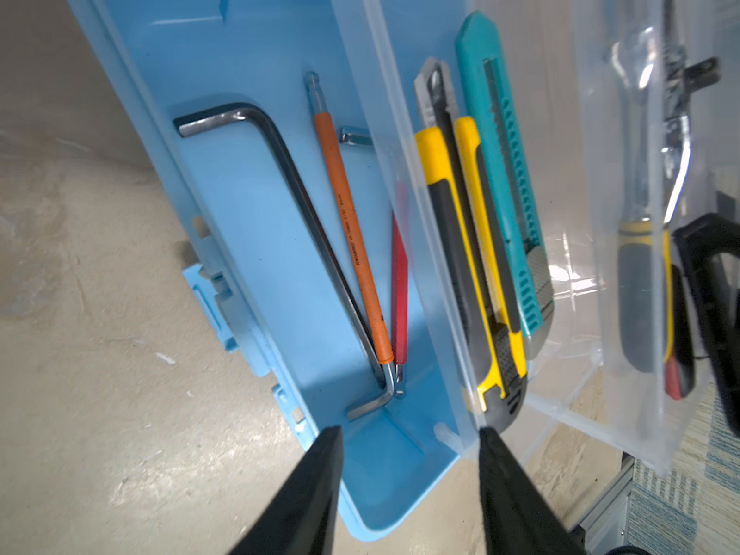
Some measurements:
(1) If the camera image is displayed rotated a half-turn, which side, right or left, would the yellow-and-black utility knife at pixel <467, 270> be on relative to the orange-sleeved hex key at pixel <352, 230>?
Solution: left
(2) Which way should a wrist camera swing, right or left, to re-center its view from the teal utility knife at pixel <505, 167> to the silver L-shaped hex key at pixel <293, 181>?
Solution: left
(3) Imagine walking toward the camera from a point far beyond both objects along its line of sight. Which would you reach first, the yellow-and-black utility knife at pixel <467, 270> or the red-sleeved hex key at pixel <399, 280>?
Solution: the red-sleeved hex key
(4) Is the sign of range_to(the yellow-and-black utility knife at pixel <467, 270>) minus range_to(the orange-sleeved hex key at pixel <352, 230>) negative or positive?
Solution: negative
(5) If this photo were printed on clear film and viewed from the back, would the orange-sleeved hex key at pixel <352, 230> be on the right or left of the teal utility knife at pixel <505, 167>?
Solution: right
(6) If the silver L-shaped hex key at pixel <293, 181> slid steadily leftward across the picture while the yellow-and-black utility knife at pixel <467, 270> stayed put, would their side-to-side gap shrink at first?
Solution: no
